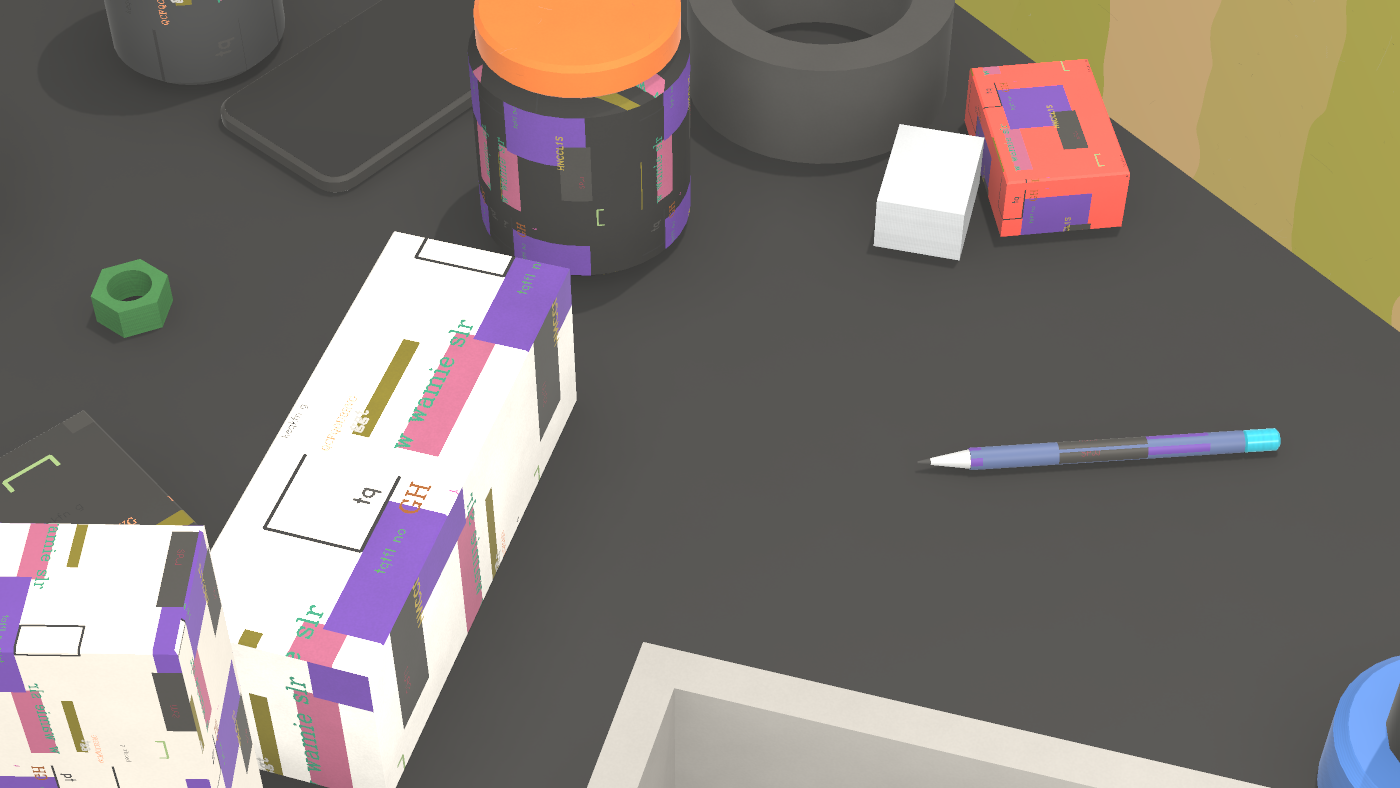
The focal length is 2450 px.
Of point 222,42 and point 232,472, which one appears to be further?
point 222,42

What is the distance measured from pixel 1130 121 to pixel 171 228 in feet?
1.91

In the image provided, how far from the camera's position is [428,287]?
84.9 cm

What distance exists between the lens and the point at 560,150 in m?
0.90

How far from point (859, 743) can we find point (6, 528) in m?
0.25

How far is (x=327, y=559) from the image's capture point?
0.77 meters

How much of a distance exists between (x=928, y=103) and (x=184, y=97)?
309 millimetres

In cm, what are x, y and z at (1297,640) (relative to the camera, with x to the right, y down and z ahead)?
(20.2, 8.3, 82.9)

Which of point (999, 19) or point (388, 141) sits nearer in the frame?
point (388, 141)

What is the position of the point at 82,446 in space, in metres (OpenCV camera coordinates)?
(-0.215, 0.018, 0.854)

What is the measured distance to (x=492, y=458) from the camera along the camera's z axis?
81.4cm

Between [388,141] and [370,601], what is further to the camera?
[388,141]

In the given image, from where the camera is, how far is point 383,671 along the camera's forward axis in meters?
0.75

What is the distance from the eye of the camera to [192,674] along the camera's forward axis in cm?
59.6

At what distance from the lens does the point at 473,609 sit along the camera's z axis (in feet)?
2.73

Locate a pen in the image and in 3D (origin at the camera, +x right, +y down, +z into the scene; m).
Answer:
[1110,449], at (0.147, 0.020, 0.879)

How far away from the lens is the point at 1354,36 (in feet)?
3.83

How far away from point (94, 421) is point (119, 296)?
0.296ft
